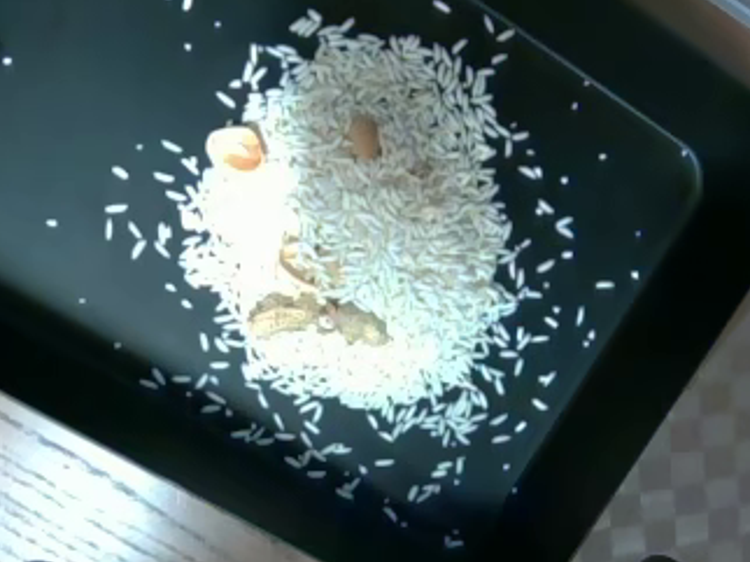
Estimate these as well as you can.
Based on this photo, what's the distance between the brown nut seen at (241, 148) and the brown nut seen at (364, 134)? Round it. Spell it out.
Four centimetres

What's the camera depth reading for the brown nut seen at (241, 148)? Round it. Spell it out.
Twenty-four centimetres

